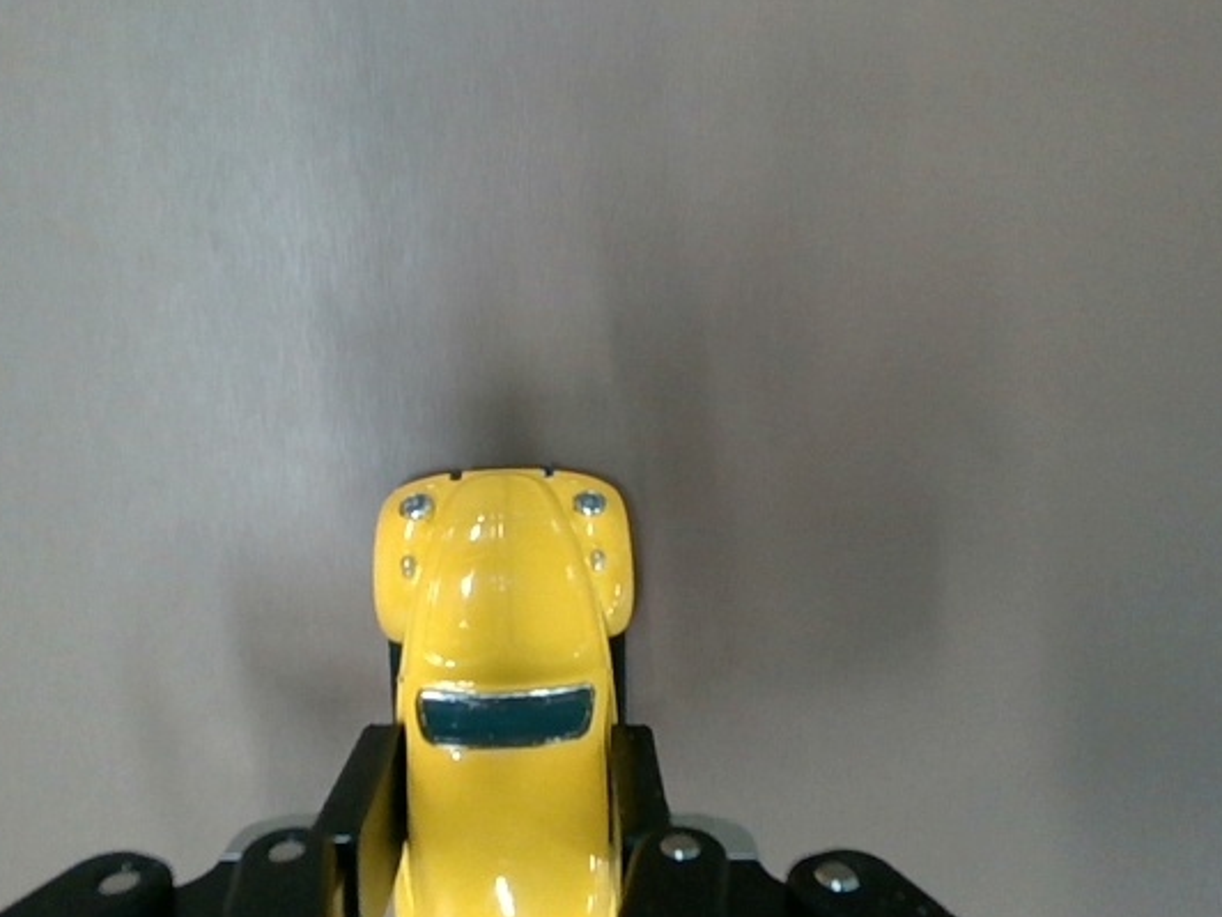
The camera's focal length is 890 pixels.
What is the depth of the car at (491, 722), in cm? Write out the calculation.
Physical size: about 3.6 cm
Edges: (400, 722), (614, 722)
Size in the image = 614 - 400 = 214 px
Depth = focal length * physical size / size in the image = 890 * 3.6 / 214 = 15.0 cm
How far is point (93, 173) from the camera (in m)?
0.16
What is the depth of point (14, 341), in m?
0.17
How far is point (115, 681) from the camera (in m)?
0.17
